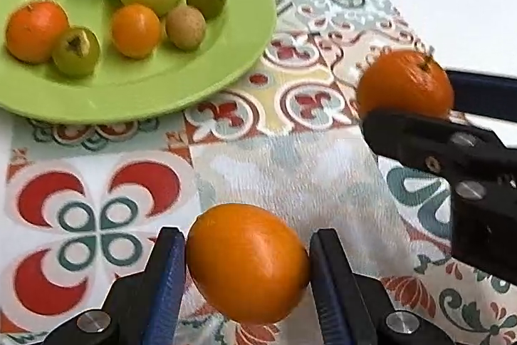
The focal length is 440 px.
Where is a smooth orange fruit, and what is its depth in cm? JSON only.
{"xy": [246, 261], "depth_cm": 10.8}
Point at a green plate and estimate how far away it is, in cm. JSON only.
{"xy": [123, 90], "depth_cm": 23.4}
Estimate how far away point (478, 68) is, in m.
0.31
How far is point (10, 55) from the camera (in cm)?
24.6
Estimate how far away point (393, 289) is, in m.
0.19
